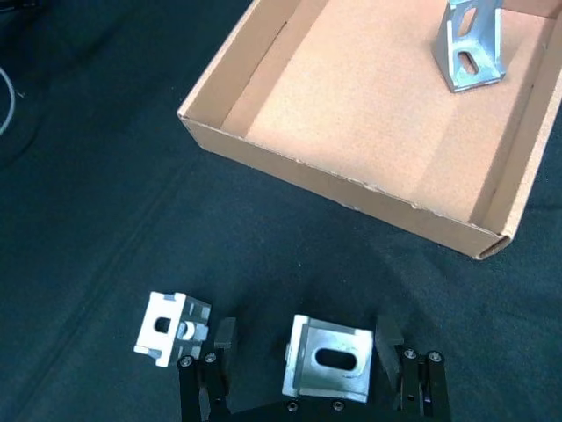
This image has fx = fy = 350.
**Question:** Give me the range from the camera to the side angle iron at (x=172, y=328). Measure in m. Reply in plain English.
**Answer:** It's roughly 0.166 m from the lens.

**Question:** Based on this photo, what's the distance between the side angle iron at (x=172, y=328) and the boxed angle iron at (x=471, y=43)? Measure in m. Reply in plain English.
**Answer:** Just about 0.265 m.

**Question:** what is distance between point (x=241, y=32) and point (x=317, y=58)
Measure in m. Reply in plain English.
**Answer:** 0.062 m

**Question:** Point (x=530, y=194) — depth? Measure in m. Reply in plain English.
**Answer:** Its depth is about 0.207 m.

